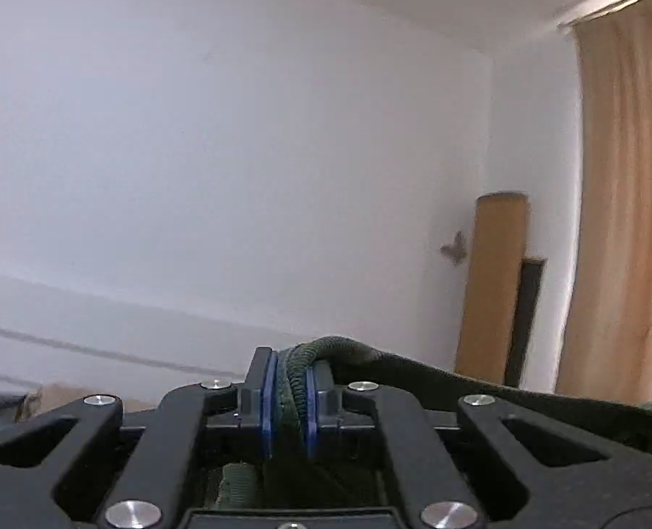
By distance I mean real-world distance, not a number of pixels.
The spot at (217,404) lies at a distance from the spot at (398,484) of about 0.05 meters.
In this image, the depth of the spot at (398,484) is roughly 0.07 meters.
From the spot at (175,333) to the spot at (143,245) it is 0.35 meters.
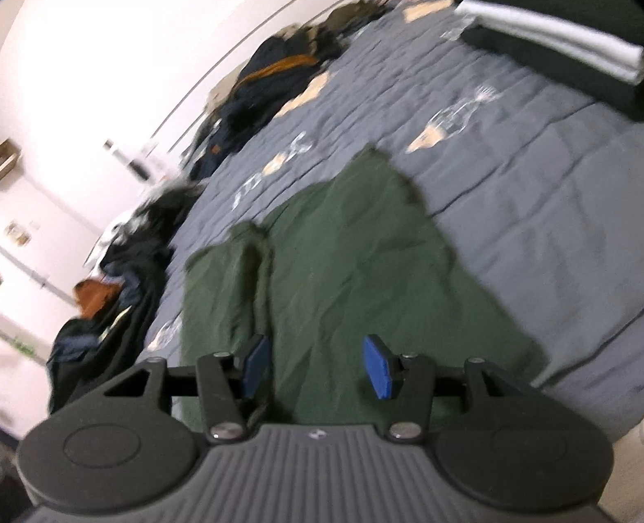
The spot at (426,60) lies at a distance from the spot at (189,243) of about 0.62 meters.
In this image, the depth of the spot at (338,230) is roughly 0.27 meters.
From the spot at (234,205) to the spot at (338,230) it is 0.38 meters.
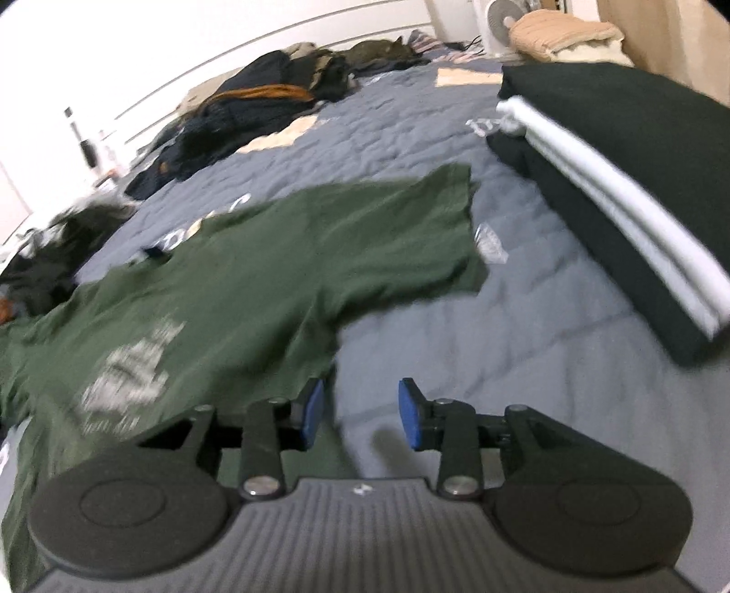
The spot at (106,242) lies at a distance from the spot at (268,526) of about 0.84 meters.
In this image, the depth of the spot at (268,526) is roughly 0.05 meters.
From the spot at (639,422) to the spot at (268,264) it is 0.34 meters.
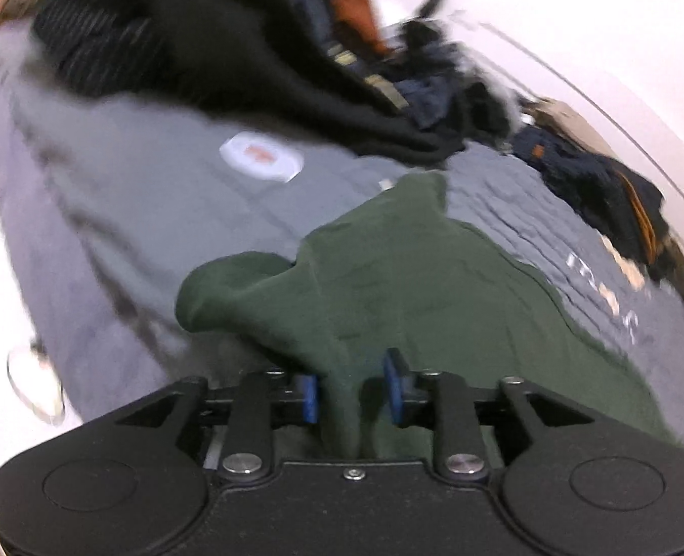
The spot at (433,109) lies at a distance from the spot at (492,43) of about 1.53 meters.
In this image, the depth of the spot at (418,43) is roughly 0.47 meters.
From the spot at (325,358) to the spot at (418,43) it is 0.52 meters.
